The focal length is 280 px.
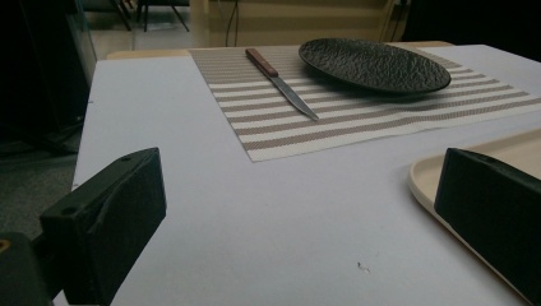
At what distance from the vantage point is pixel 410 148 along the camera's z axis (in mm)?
260

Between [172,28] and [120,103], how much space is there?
10.396 feet

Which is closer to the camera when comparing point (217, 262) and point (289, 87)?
point (217, 262)

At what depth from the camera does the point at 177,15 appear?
322.4 centimetres

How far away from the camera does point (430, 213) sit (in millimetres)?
194

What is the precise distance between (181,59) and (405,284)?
1.226 feet

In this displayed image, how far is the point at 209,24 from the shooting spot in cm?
144.3

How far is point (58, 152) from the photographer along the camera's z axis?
1.171 metres

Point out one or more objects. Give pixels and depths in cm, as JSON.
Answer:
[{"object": "beige tray", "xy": [429, 176], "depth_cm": 22.3}, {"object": "knife", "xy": [281, 82], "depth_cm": 34.5}, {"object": "striped placemat", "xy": [356, 117], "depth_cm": 29.9}, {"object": "dark textured plate", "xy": [373, 63], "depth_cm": 42.7}]

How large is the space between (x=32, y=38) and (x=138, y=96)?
3.482 ft

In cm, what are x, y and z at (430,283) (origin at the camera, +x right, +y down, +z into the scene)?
(8.9, 7.3, 15.3)

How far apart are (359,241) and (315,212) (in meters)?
0.033

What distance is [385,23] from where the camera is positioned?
186.9 centimetres

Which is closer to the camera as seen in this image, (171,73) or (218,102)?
(218,102)

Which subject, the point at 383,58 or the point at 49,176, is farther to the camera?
the point at 49,176

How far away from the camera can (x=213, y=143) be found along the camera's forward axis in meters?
0.240

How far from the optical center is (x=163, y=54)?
45.7 centimetres

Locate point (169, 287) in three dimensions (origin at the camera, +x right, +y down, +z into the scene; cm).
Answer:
(-5.2, 6.8, 14.0)
